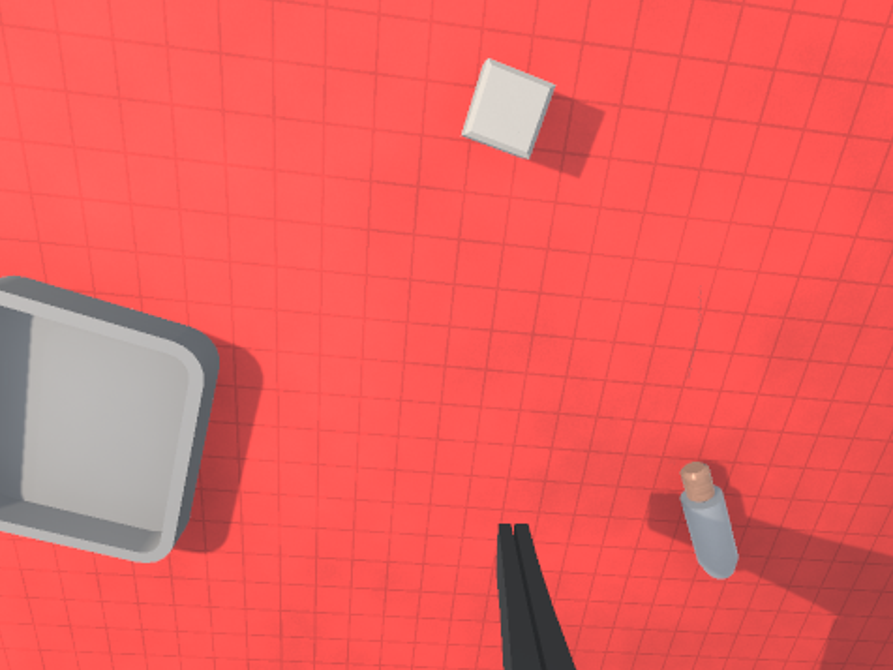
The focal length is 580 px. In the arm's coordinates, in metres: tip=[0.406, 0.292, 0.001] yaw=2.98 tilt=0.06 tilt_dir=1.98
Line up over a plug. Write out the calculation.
Plug: pixel (708, 520)
Going straight down, the gripper lands at: (489, 441)
Error right in the image ≈ 0.083 m
Error up in the image ≈ -0.027 m
Image right, in the arm's axes = (cos(yaw), sin(yaw)) = (cos(2.98), sin(2.98)) = (-0.987, 0.161)
Image up, in the arm's axes = (-sin(yaw), cos(yaw)) = (-0.161, -0.987)
Move = error right * image right + error up * image up = 0.083 * (-0.987, 0.161) + (-0.027) * (-0.161, -0.987) = (-0.078, 0.040) m
Target = tip + move = (0.406, 0.292) + (-0.078, 0.040) = (0.328, 0.332) m
Length of the move = sqrt((-0.078)^2 + 0.040^2) = 0.088 m
Lined up already (within 0.02 m)? 0.088 >= 0.02, so no
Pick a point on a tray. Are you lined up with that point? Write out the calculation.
Tray: pixel (75, 417)
Going straight down, the gripper lands at: (489, 441)
Error right in the image ≈ -0.149 m
Error up in the image ≈ 0.012 m
Image right, in the arm's axes = (cos(yaw), sin(yaw)) = (cos(2.98), sin(2.98)) = (-0.987, 0.161)
Image up, in the arm's axes = (-sin(yaw), cos(yaw)) = (-0.161, -0.987)
Move = error right * image right + error up * image up = -0.149 * (-0.987, 0.161) + 0.012 * (-0.161, -0.987) = (0.145, -0.036) m
Target = tip + move = (0.406, 0.292) + (0.145, -0.036) = (0.551, 0.256) m
Length of the move = sqrt(0.145^2 + (-0.036)^2) = 0.149 m
Lined up (within 0.02 m)? 0.149 >= 0.02, so no
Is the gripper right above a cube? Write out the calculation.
Cube: pixel (507, 109)
Going straight down, the gripper lands at: (489, 441)
Error right in the image ≈ -0.001 m
Error up in the image ≈ 0.112 m
Image right, in the arm's axes = (cos(yaw), sin(yaw)) = (cos(2.98), sin(2.98)) = (-0.987, 0.161)
Image up, in the arm's axes = (-sin(yaw), cos(yaw)) = (-0.161, -0.987)
Move = error right * image right + error up * image up = -0.001 * (-0.987, 0.161) + 0.112 * (-0.161, -0.987) = (-0.017, -0.111) m
Target = tip + move = (0.406, 0.292) + (-0.017, -0.111) = (0.389, 0.181) m
Length of the move = sqrt((-0.017)^2 + (-0.111)^2) = 0.112 m
Lined up (within 0.02 m)? 0.112 >= 0.02, so no
